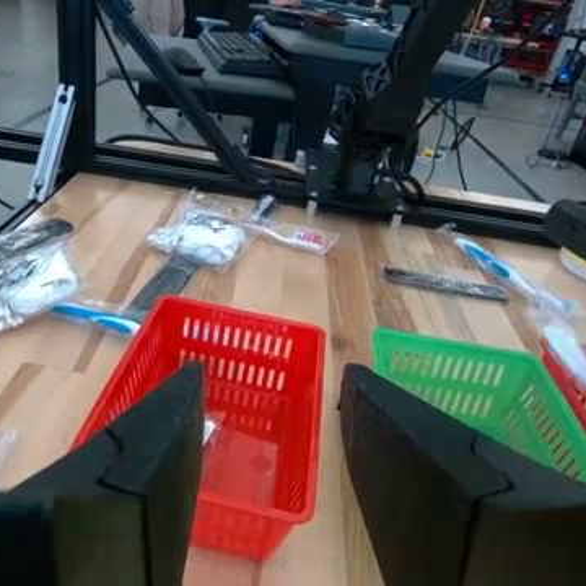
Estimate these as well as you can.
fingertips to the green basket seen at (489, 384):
30.3 centimetres.
